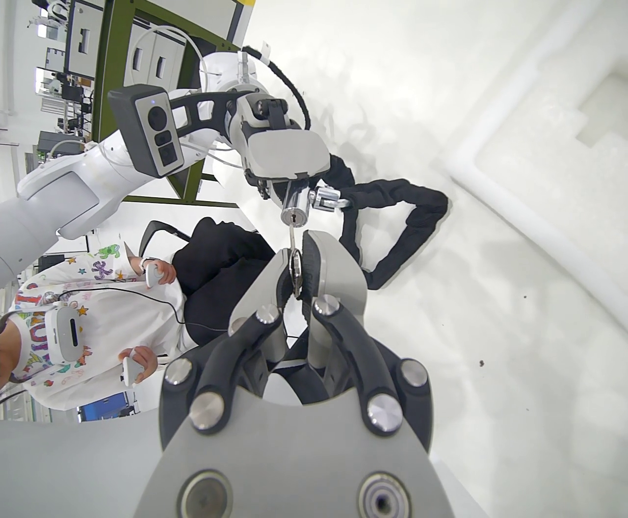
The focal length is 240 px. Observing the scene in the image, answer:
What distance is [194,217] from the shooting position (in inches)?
81.15

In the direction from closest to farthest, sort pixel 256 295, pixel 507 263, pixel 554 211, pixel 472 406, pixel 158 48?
pixel 256 295 → pixel 554 211 → pixel 507 263 → pixel 472 406 → pixel 158 48

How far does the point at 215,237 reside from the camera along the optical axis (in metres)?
0.785

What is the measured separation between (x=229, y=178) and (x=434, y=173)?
1.419 ft

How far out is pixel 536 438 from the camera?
20.0 centimetres

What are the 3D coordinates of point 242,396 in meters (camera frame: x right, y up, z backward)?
(-0.017, -0.039, -0.062)

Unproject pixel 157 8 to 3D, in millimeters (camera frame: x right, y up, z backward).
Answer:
(-425, 699, -603)

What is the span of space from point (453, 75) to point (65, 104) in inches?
245.68

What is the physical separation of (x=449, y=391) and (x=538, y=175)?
0.784ft

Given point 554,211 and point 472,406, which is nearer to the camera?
point 554,211

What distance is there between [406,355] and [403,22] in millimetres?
393

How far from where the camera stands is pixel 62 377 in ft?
1.847

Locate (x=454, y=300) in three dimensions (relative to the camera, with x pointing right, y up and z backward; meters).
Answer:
(0.160, -0.054, -0.245)

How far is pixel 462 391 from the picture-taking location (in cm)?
24.7

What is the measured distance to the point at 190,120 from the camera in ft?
0.755

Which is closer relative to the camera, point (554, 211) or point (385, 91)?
point (554, 211)

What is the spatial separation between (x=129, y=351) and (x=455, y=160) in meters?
0.917

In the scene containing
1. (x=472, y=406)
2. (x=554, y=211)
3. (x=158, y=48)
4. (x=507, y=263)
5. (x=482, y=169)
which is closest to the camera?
(x=554, y=211)

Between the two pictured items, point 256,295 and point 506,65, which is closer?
point 256,295

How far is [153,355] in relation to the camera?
0.756m

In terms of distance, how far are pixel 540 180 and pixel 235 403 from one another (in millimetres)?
238

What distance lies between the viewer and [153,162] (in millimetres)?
191

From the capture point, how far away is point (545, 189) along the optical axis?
160 mm
